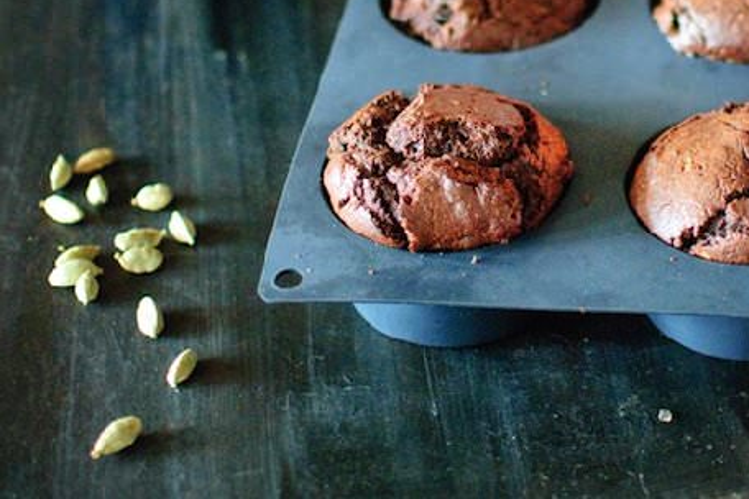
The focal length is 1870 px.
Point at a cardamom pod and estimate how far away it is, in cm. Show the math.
Position in the image: (71, 271)
Endpoints: (48, 279), (96, 265)
Size in the image = sqrt((96 - 48)^2 + (279 - 265)^2) = 50 px
Physical size: about 1.4 cm
Depth = focal length * physical size / size in the image = 1870 * 1.4 / 50 = 52.4 cm
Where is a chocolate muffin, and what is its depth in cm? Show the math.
Position in the image: (445, 168)
Endpoints: (324, 174), (570, 161)
Size in the image = sqrt((570 - 324)^2 + (174 - 161)^2) = 246 px
Physical size: about 6.8 cm
Depth = focal length * physical size / size in the image = 1870 * 6.8 / 246 = 51.7 cm
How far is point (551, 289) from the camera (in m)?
0.493
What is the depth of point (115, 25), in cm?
63.6
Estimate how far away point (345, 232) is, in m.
0.509
